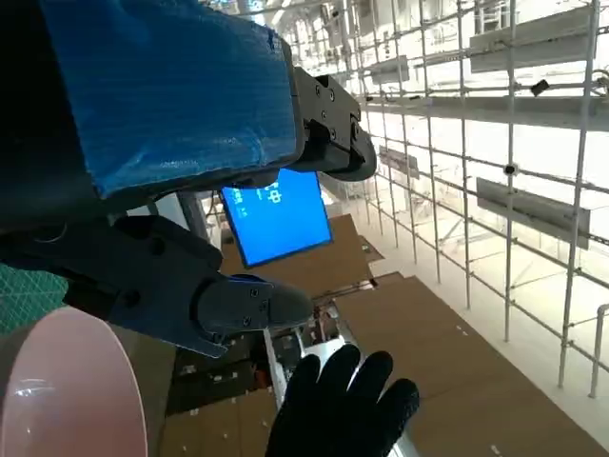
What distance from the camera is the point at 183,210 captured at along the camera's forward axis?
116.8 cm

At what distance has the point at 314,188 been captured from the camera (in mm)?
1313

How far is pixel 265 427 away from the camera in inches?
87.35

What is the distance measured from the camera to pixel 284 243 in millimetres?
1331

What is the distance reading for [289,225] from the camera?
1.322 m
